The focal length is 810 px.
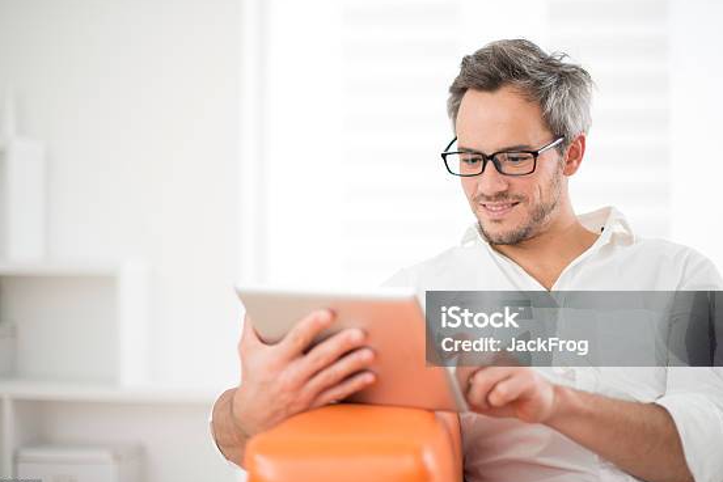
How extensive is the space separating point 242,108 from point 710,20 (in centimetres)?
142

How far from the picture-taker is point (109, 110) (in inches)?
105

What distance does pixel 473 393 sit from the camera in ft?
3.32

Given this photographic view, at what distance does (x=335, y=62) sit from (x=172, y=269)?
85 cm

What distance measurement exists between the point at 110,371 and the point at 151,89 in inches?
36.8

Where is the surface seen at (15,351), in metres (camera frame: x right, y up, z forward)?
(-1.15, -0.37, 2.68)

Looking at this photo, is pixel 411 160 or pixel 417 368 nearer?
pixel 417 368

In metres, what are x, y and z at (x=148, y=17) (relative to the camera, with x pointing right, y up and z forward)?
(-0.70, 0.73, 2.64)

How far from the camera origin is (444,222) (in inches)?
95.4

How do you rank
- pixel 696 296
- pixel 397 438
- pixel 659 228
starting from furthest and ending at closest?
pixel 659 228 → pixel 696 296 → pixel 397 438

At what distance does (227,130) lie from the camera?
2.60m

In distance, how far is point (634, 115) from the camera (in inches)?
93.7

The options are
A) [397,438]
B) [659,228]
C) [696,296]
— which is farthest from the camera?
[659,228]

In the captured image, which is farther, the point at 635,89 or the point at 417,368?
the point at 635,89

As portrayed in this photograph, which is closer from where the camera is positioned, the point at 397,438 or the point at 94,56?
the point at 397,438

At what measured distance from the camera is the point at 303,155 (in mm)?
2508

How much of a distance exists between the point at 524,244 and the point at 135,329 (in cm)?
140

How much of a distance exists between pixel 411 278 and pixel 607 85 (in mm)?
1166

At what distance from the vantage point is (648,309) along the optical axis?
1.43 m

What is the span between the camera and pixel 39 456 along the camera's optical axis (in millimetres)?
2464

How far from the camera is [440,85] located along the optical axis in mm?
2461

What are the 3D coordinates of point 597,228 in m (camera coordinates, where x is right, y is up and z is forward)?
(0.47, 0.02, 1.60)

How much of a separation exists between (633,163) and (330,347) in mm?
1642
